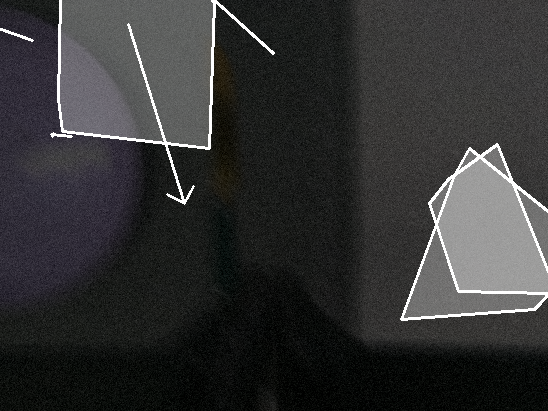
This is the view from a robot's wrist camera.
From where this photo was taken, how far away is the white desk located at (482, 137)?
32.4 cm
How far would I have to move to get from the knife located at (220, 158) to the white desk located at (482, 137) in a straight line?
19.4 cm
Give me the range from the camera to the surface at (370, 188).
32.5 cm
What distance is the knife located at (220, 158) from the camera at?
32.0 cm
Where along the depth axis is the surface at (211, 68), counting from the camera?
31.5 cm
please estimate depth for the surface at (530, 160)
32.6 cm
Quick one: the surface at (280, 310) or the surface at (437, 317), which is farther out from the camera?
the surface at (437, 317)
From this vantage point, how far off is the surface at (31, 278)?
31.0 cm
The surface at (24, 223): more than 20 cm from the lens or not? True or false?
true
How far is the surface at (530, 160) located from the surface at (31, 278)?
37.4 cm
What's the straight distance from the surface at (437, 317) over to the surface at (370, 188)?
11.3 cm
